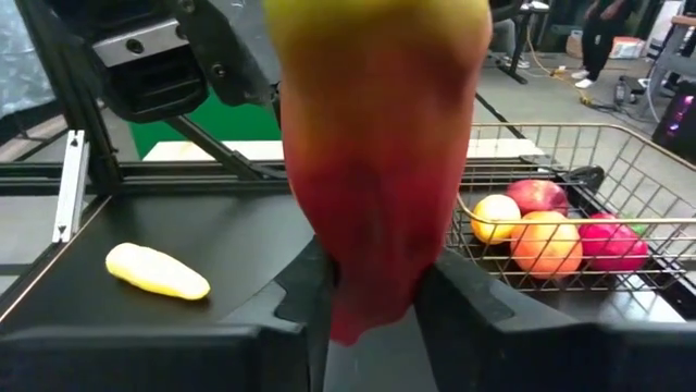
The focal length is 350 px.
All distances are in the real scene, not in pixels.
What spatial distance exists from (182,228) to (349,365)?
0.295 metres

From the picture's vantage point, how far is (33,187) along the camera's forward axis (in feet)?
1.729

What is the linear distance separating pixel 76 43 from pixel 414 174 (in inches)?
5.46

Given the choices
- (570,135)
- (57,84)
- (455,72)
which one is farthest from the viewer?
(570,135)

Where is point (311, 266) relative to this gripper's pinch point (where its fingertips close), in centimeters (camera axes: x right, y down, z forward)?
(-1.8, -0.2, -2.7)

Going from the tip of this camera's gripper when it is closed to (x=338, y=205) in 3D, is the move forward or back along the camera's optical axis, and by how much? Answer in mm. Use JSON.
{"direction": "back", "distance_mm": 30}

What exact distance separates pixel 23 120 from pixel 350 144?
352.3 centimetres

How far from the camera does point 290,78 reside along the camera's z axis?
65 millimetres

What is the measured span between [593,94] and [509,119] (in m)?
1.300

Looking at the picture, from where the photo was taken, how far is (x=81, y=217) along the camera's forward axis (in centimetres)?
48.2

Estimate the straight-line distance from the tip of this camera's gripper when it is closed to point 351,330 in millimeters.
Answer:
25

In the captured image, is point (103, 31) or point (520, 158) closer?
point (103, 31)

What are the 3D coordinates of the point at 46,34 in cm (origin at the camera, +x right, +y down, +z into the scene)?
(-35.5, -18.8, 41.5)

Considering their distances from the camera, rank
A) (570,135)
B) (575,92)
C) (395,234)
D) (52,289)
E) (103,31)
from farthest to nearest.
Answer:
(575,92)
(570,135)
(52,289)
(103,31)
(395,234)

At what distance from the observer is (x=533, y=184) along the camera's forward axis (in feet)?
1.513

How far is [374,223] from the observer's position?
0.080m

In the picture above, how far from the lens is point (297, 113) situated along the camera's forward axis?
0.069 m

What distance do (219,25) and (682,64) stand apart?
3885mm

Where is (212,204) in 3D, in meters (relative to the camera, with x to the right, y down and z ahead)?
(-0.197, 0.016, 0.523)

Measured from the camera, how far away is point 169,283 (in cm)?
36.5

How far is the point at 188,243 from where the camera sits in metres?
0.451

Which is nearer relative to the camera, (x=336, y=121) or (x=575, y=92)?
(x=336, y=121)

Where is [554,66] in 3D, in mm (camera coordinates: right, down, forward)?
(2513, -1517, 4219)

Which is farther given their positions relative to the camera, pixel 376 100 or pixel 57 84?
pixel 57 84

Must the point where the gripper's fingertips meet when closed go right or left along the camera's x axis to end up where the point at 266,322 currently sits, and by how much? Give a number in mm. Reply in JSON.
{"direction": "left", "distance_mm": 23}

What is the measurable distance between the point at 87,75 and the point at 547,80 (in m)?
4.704

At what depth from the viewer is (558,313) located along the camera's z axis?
0.061 m
